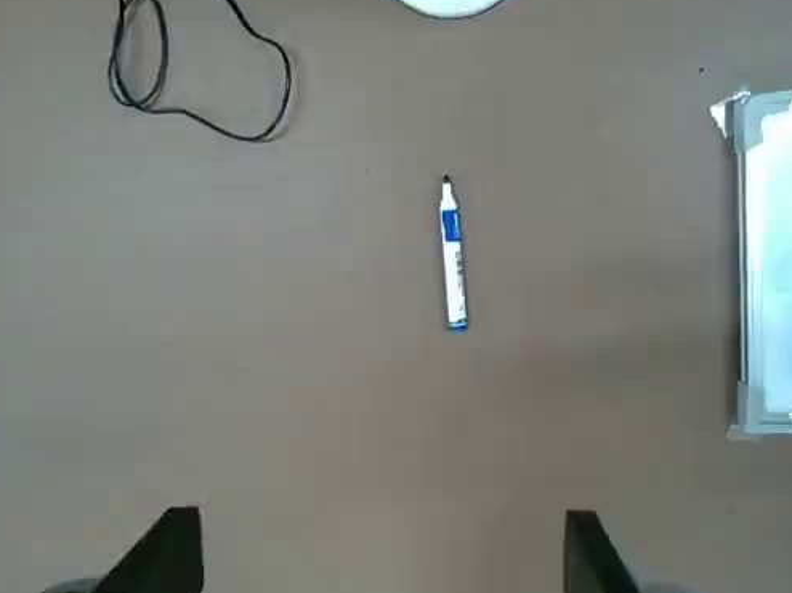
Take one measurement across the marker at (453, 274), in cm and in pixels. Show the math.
Real size ≈ 13.6 cm
Opposite edges: (447, 176), (457, 330)
Size in the image = √((457 − 447)² + (330 − 176)²) = 154 px
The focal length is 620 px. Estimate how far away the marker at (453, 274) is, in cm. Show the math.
Depth = focal length × real size / size in the image = 620 × 13.6 / 154 = 54.8 cm
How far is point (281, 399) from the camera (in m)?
0.587
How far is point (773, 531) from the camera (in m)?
0.583
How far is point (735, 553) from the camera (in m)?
0.588
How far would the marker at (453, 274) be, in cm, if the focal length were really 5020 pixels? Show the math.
Depth = focal length × real size / size in the image = 5020 × 13.6 / 154 = 443.3 cm
